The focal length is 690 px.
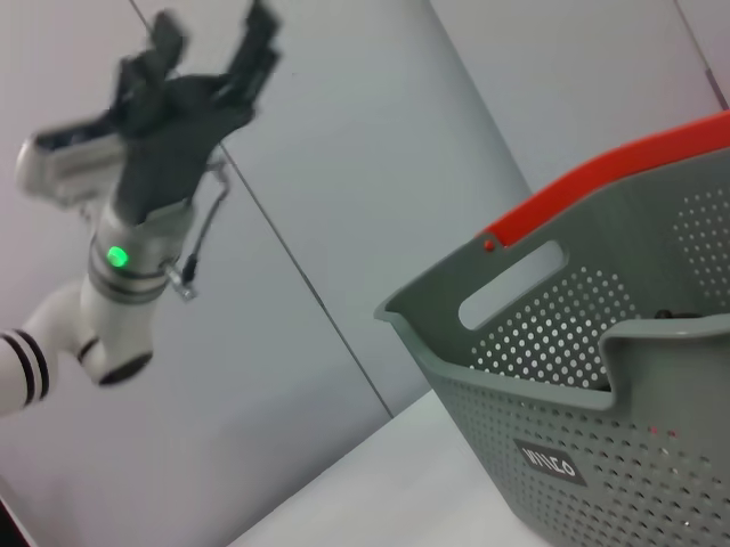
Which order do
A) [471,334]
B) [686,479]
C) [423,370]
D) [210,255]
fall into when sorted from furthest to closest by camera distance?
[210,255] > [471,334] > [423,370] > [686,479]

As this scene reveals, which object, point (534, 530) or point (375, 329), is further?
point (375, 329)

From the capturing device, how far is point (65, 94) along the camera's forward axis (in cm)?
78.2

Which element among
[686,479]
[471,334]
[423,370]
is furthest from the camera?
[471,334]

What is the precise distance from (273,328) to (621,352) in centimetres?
62.7

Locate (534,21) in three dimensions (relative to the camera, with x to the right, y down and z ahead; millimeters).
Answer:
(164, -258, 702)

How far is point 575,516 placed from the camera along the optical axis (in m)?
0.398

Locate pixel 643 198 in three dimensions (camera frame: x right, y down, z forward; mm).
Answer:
(229, -65, 585)

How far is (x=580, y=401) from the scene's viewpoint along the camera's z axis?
305 mm

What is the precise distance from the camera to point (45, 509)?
0.780 m

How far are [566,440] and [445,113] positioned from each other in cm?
64.4

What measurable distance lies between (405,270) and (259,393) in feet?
0.800

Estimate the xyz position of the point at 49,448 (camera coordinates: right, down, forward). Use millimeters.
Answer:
(-360, 193, 780)

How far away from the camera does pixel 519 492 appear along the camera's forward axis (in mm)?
468

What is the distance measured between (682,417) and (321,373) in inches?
25.02

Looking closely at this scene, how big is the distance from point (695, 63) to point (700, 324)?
393mm

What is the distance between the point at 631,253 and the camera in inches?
23.69

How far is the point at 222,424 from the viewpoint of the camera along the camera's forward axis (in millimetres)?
834

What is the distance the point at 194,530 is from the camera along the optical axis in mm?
825

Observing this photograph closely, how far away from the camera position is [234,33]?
841 millimetres

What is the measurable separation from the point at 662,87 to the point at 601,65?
7.3 centimetres

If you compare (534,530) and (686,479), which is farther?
(534,530)

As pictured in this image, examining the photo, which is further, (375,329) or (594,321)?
(375,329)
